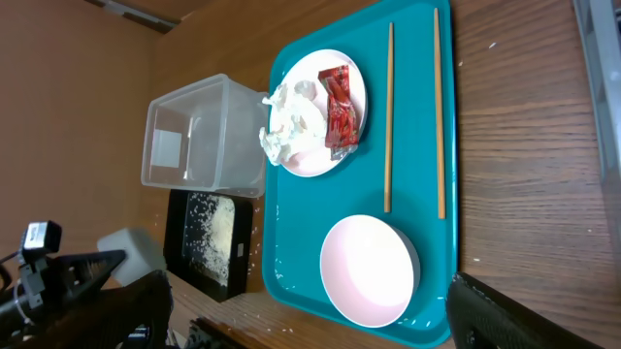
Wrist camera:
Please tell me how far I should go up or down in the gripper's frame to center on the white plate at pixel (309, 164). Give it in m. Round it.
0.11 metres down

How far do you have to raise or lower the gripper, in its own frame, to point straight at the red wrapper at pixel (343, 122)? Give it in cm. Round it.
4 centimetres down

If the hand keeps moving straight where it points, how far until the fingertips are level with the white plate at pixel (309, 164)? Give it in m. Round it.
0.36 metres

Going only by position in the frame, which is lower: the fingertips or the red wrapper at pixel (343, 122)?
the fingertips

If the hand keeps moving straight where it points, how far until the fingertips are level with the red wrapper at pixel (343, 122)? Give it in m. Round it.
0.33 metres

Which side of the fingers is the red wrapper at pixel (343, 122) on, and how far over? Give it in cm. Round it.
4 centimetres right

